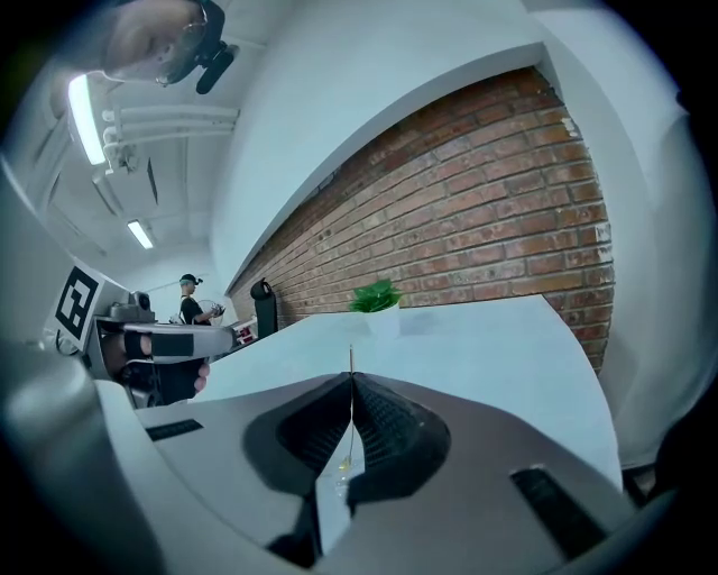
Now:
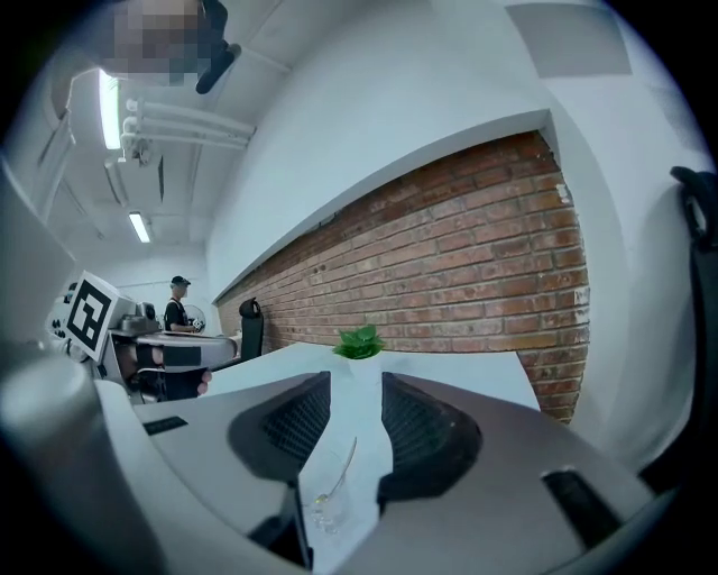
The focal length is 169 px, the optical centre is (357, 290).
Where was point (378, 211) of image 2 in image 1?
[379, 162]
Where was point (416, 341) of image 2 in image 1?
[434, 294]
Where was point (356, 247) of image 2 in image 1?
[360, 204]
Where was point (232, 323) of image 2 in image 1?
[247, 310]
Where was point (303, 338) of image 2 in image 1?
[317, 310]
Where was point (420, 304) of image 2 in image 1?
[435, 253]
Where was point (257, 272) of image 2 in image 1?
[263, 252]
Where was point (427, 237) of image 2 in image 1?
[435, 181]
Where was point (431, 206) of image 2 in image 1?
[434, 148]
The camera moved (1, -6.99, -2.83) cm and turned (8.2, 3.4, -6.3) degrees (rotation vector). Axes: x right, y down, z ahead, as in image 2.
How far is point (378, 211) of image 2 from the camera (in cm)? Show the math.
Same point in image 1: (379, 162)
Lens distortion: too large to triangulate
Depth by eye: about 65.8 cm
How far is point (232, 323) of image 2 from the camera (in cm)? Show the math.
Same point in image 1: (247, 310)
Lens distortion: too large to triangulate
Depth by eye: about 242.8 cm
